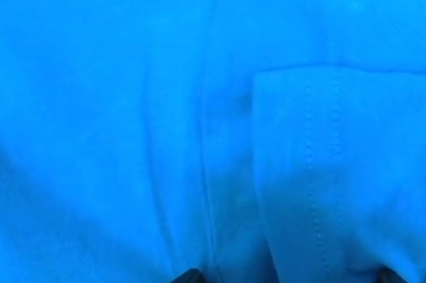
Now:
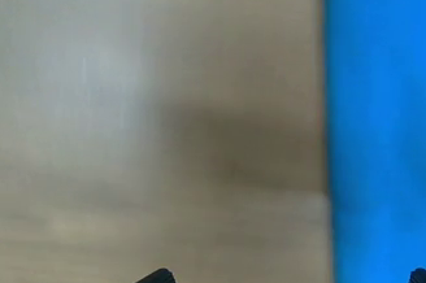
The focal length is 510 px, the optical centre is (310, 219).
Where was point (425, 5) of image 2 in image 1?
out of view
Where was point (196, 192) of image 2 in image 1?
out of view
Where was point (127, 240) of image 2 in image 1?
out of view
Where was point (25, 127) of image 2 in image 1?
out of view
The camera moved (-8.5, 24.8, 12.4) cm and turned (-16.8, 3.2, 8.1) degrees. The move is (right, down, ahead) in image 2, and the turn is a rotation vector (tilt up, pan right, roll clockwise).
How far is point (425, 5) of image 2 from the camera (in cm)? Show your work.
Match in image 1: out of view, so can't triangulate
Estimated depth ~ 14.8 cm
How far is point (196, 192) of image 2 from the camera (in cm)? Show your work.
Match in image 1: out of view, so can't triangulate
Estimated depth ~ 17.1 cm
